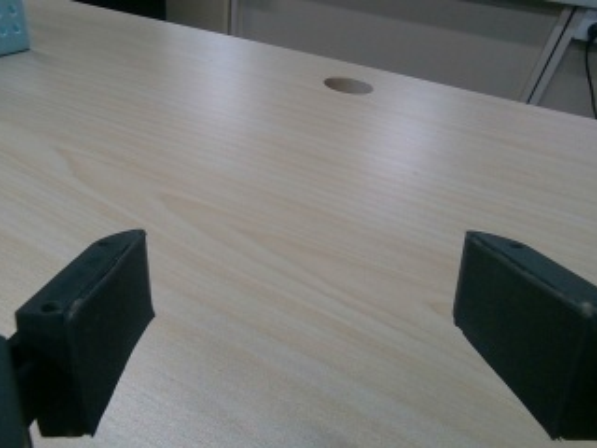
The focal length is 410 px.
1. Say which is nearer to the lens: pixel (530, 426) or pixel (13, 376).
pixel (13, 376)
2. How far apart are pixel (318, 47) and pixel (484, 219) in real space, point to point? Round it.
~62 inches
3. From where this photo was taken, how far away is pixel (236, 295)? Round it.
~7 inches
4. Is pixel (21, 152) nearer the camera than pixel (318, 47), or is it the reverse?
pixel (21, 152)
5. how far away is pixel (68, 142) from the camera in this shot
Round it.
~10 inches
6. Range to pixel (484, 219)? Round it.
~10 inches
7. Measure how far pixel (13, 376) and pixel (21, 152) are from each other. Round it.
~9 inches
